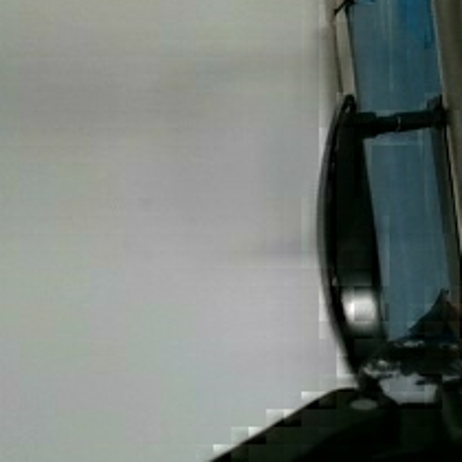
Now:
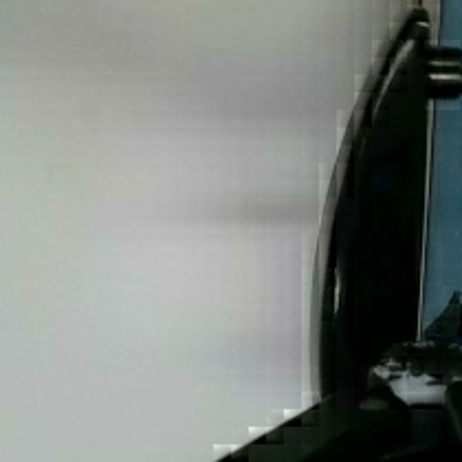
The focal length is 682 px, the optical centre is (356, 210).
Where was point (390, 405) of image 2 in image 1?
on the gripper
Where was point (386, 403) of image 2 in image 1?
on the gripper
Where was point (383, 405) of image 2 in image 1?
on the gripper
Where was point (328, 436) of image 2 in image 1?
on the gripper
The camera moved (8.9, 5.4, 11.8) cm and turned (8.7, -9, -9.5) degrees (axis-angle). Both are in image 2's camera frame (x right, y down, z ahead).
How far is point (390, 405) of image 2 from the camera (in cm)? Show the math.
In image 1: it moves with the camera, so can't triangulate
Depth ≈ 10.6 cm
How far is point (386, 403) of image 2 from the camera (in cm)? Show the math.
In image 1: it moves with the camera, so can't triangulate
Depth ≈ 10.7 cm
